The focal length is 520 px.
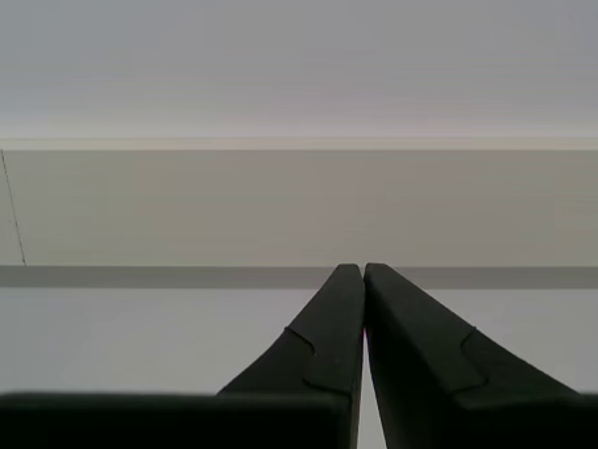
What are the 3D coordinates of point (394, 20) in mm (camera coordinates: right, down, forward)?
(69, -149, 366)

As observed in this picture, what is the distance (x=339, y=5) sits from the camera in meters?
0.361

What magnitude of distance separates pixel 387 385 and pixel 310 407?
0.174 ft

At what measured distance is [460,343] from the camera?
0.069 meters

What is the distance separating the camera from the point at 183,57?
37.8 cm

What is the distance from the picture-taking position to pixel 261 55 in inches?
14.84

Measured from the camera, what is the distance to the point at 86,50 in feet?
1.254

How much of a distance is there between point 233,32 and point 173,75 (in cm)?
5.7

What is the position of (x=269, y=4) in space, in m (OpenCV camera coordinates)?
(-0.021, -0.158, 0.360)

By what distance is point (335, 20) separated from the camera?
0.366 m

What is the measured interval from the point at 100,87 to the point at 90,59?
2.1cm

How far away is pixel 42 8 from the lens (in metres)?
0.380

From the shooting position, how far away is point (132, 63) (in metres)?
0.382

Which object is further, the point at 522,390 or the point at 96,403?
the point at 522,390

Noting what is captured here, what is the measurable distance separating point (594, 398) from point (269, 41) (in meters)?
0.369

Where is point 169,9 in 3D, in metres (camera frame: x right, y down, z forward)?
(-0.096, -0.158, 0.370)

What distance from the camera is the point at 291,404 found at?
3.4cm

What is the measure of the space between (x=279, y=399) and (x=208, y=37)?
0.376 metres
